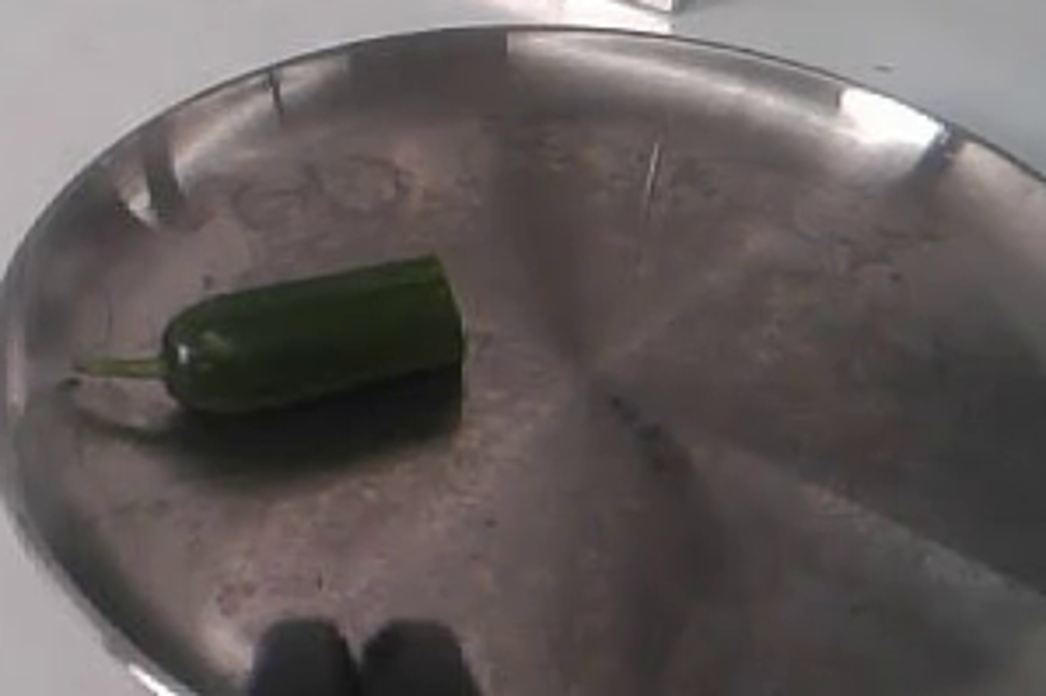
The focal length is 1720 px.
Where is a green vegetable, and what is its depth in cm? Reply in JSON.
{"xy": [264, 348], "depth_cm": 35.3}
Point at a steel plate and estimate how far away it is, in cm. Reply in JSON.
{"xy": [823, 505], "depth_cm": 34.4}
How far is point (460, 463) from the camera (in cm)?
35.3
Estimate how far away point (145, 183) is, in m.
0.42
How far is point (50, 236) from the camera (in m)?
0.39
